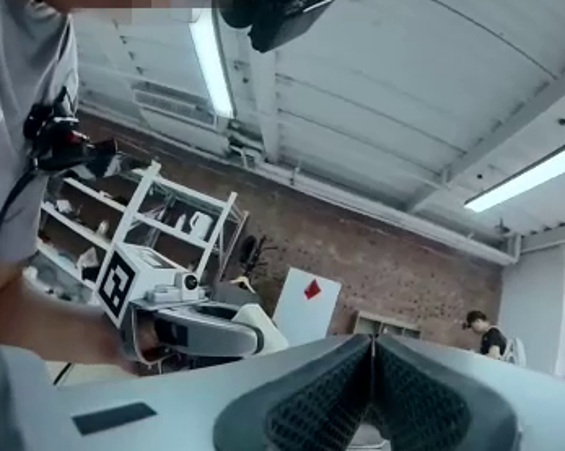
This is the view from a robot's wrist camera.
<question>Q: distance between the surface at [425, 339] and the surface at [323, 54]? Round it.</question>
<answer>Somewhere around 338 centimetres.</answer>
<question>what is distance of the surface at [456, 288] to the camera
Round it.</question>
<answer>The camera is 281 centimetres from the surface at [456, 288].</answer>
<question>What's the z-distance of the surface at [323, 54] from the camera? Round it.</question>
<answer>Depth: 162 centimetres.</answer>
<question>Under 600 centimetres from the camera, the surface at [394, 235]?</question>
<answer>Yes.</answer>
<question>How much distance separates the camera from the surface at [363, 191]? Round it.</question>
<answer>Depth: 330 centimetres.</answer>
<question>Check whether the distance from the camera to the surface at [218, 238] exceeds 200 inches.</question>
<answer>No.</answer>
